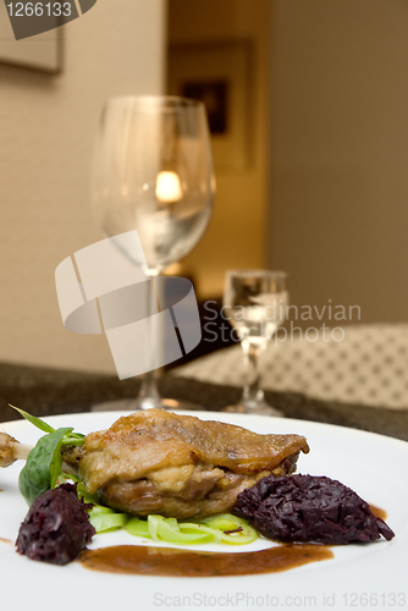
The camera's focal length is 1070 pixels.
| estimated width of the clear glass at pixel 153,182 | 83 mm |
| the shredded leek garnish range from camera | 464 mm |
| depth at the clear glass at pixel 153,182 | 712 mm |
